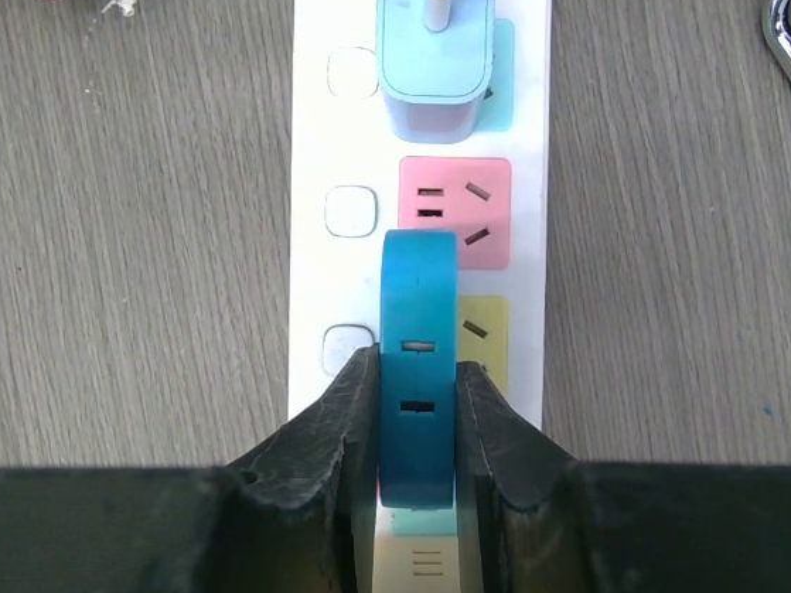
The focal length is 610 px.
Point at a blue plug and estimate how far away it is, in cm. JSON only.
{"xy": [418, 286], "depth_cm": 13.1}
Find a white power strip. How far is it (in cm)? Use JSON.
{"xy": [347, 150], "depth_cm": 18.3}
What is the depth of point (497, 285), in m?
0.185
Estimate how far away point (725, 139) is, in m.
0.217
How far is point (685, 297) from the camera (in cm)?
21.8
